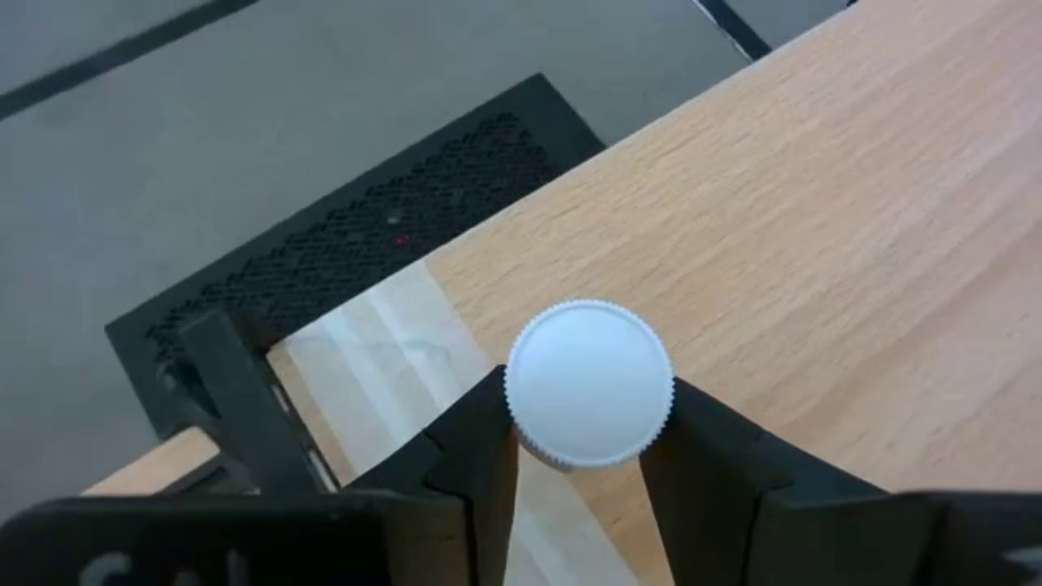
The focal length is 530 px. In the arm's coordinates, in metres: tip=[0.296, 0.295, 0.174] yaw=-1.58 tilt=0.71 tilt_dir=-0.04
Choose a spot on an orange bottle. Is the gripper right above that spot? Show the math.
Orange bottle: at (588, 386)
Where the gripper would land: (575, 390)
Offset right in the image ≈ -0.001 m
Offset up in the image ≈ -0.004 m
Image right, in the arm's axes = (cos(yaw), sin(yaw)) = (cos(-1.58), sin(-1.58)) = (-0.009, -1.000)
Image up, in the arm's axes = (-sin(yaw), cos(yaw)) = (1.000, -0.009)
Move = offset right * image right + offset up * image up = -0.001 * (-0.009, -1.000) + (-0.004) * (1.000, -0.009) = (-0.004, 0.001) m
New position = tip + move = (0.296, 0.295) + (-0.004, 0.001) = (0.292, 0.296) m
Distance to move = sqrt((-0.004)^2 + 0.001^2) = 0.004 m
Lined up (within 0.02 m)? 0.004 < 0.02, so yes
